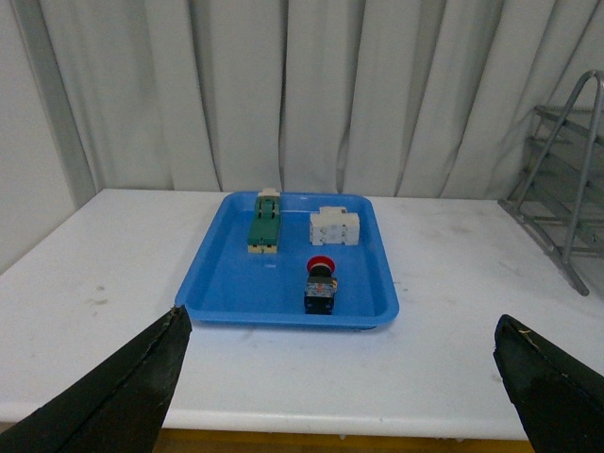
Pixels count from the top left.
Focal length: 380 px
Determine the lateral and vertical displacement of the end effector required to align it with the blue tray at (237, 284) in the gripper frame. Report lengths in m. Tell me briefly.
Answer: You'd move 0.10 metres left and 0.25 metres down.
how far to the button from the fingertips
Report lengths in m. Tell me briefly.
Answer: 0.36 metres.
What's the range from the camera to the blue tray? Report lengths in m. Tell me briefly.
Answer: Looks like 0.52 metres.
